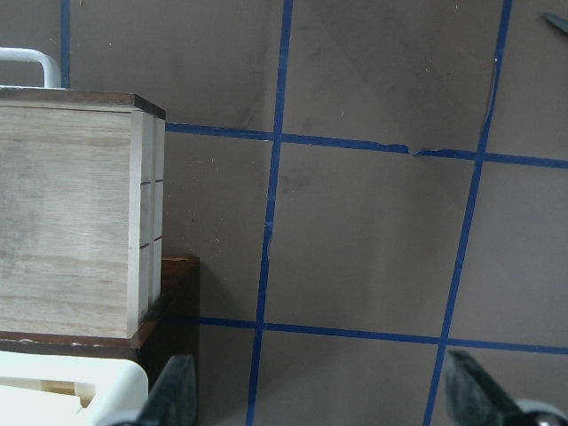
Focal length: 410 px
**In the left-right direction, how far is the white handle from the fingers?
[A] right 23.1 centimetres
[B] left 23.1 centimetres**
B

**To point directly at the white handle, which way does the arm need to shift in the wrist camera view, upward or downward?
[A] down
[B] up**
B

**how much further does the gripper need to advance to be level with the white handle
[A] 27.8 centimetres
[B] 17.8 centimetres
[C] 43.5 centimetres
[D] 11.4 centimetres**
B

